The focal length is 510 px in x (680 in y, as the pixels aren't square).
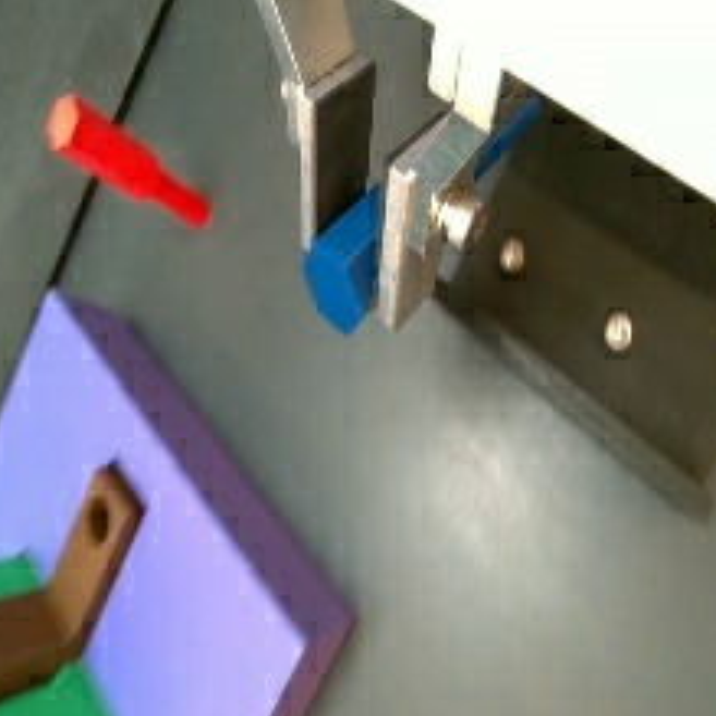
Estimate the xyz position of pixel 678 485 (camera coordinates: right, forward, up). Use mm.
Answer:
(102, 167, -31)

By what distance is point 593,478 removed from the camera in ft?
0.730

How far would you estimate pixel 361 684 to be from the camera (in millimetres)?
253

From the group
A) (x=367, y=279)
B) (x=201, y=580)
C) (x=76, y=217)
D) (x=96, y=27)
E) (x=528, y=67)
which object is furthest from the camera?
(x=76, y=217)

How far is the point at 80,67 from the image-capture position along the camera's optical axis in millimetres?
357

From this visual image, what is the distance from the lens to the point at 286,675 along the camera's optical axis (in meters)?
0.212

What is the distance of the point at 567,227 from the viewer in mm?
232

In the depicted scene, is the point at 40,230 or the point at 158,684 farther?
the point at 40,230

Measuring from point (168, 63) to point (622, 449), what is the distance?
1.135ft

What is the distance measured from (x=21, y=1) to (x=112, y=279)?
0.152 meters

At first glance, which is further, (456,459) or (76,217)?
(76,217)

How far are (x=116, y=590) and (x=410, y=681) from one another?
15.3 cm

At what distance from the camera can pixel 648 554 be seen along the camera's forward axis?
21.1 centimetres

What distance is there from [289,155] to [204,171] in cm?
6.7

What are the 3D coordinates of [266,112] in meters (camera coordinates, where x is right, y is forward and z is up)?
(-0.058, 0.321, 0.116)

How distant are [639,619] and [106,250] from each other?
0.368 metres

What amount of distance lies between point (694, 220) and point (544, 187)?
0.059m

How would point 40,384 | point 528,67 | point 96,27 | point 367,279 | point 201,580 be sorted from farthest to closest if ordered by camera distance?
point 96,27
point 40,384
point 201,580
point 367,279
point 528,67

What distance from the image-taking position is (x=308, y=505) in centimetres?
27.6

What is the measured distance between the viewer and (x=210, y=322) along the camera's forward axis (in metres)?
0.320

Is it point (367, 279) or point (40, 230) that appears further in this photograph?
point (40, 230)

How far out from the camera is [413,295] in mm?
141

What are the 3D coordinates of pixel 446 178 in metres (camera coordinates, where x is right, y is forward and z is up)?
(0.019, 0.114, 0.030)
